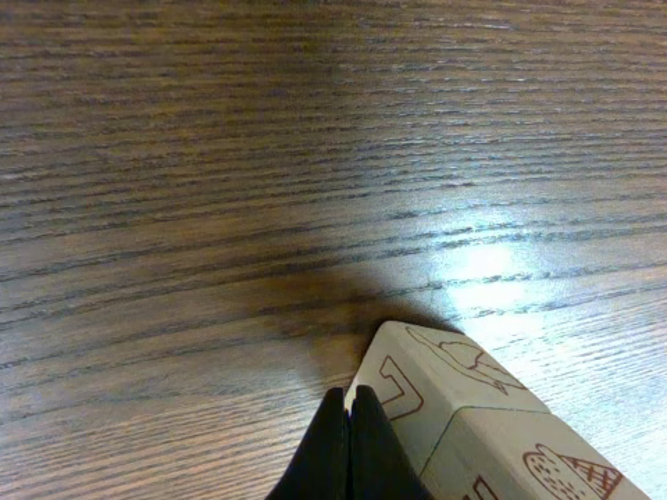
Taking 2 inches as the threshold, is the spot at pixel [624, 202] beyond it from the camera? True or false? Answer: True
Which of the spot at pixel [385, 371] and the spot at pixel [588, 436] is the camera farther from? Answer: spot at pixel [588, 436]
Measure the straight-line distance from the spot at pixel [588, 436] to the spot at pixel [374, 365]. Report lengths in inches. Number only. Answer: 4.3
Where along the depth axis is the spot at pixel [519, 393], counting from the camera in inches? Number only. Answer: 3.7
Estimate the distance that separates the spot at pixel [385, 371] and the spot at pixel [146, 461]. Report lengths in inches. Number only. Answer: 2.2
